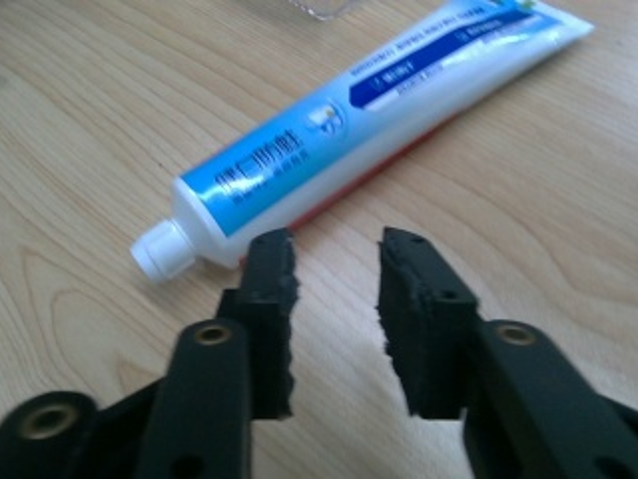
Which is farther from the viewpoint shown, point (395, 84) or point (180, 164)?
point (180, 164)

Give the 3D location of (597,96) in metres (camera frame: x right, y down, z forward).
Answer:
(0.117, -0.060, 0.187)

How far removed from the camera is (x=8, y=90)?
0.748 feet

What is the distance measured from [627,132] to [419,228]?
9.4 cm

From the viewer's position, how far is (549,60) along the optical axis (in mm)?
199

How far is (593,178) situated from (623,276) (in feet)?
0.132

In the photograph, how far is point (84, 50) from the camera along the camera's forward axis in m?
0.237

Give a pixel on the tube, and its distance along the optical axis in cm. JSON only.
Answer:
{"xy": [355, 128], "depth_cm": 15.4}

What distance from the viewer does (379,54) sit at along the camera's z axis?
171mm

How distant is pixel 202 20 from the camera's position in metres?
0.238

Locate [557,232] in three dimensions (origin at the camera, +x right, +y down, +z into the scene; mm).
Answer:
(86, -2, 160)

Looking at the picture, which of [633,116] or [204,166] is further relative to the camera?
[633,116]

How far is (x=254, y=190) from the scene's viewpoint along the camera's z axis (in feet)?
0.464

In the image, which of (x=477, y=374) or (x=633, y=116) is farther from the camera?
(x=633, y=116)

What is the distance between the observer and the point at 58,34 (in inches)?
9.72

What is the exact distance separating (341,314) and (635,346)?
9.2 cm

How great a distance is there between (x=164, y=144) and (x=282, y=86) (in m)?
0.062

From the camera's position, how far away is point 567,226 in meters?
0.161
